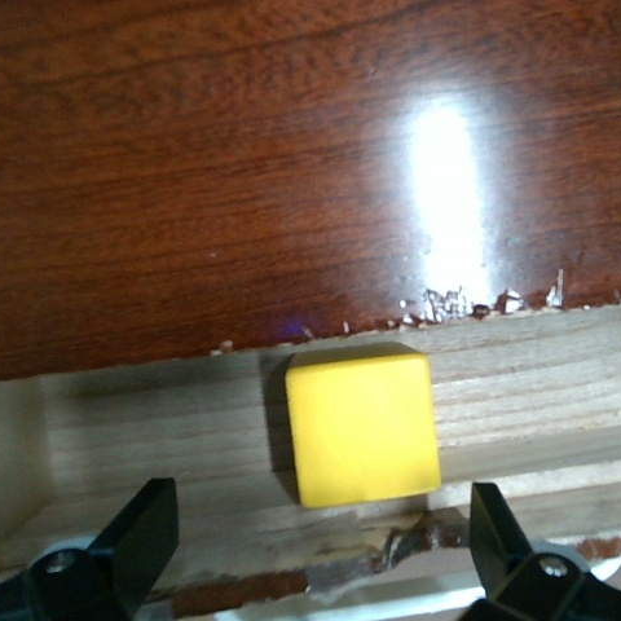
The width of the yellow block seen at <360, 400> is 5 cm.
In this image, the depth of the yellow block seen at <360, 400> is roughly 18 cm.
